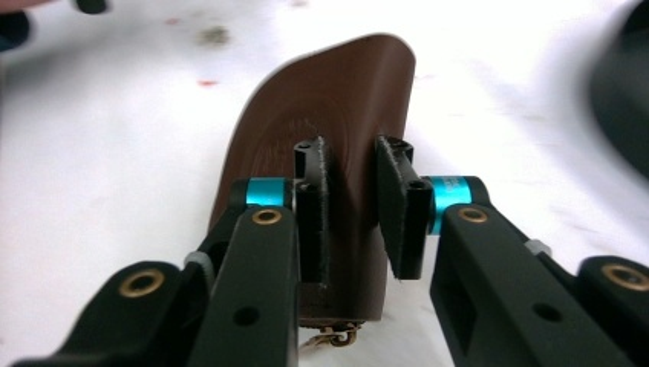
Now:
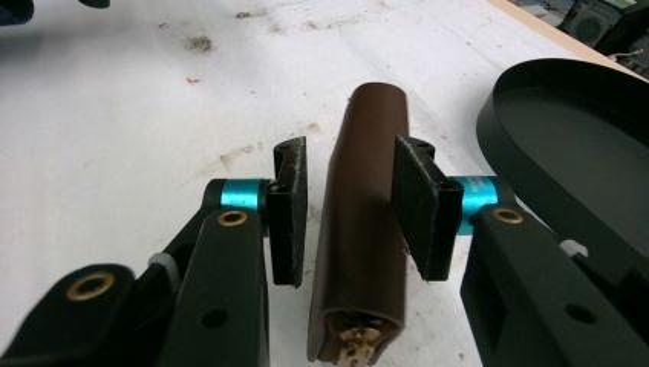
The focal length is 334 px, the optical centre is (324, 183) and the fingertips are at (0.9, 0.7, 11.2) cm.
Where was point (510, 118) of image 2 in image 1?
[640, 71]
